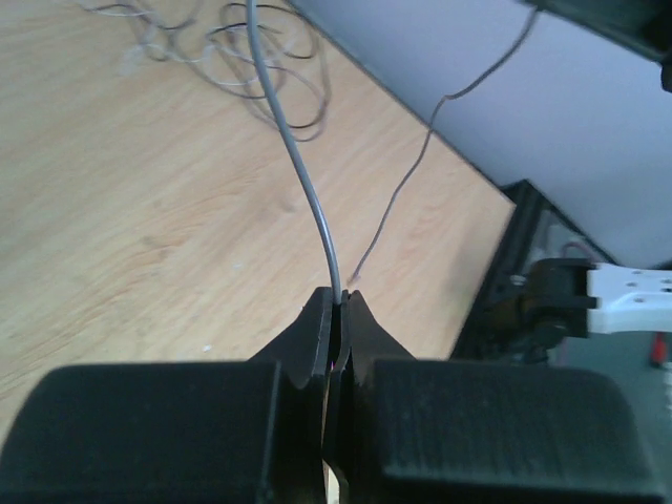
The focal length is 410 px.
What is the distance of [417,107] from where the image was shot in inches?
29.41

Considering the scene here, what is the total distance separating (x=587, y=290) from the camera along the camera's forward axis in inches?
17.06

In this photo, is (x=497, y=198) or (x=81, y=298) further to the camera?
(x=497, y=198)

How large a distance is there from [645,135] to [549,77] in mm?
165

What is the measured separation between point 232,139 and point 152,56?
0.145m

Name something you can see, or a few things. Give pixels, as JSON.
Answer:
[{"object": "wires", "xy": [316, 201]}]

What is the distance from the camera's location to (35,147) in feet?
1.339

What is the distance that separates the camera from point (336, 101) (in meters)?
0.618

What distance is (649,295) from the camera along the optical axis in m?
0.402

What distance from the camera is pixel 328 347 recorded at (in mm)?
92

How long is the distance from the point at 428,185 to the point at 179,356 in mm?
429

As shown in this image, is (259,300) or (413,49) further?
(413,49)

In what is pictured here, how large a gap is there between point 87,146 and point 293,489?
48.1 cm

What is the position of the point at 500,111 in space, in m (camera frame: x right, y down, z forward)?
(0.273, -0.235, 0.681)

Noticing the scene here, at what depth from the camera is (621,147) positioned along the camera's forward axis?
2.070ft

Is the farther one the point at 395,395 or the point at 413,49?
the point at 413,49

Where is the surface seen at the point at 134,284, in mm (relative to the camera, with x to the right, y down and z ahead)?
(-196, 30, 397)

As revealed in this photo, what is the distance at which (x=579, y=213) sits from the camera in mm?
744
